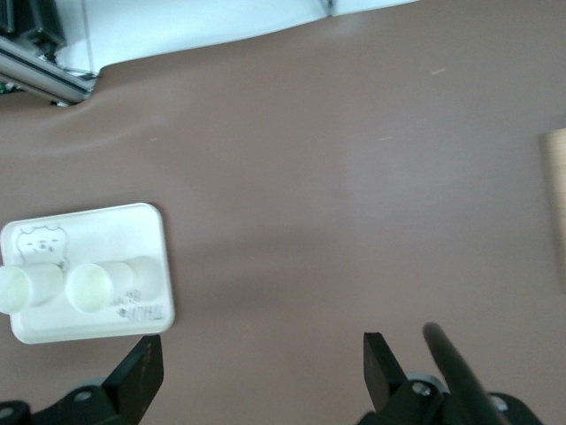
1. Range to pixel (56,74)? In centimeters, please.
Roughly 53 cm.
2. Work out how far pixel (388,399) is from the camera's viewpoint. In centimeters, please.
Roughly 11 cm.
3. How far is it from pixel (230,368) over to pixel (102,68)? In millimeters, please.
Roughly 557 mm.
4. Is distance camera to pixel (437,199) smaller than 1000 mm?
Yes.
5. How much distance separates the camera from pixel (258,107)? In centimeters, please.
Roughly 55 cm.
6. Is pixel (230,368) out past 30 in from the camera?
No.
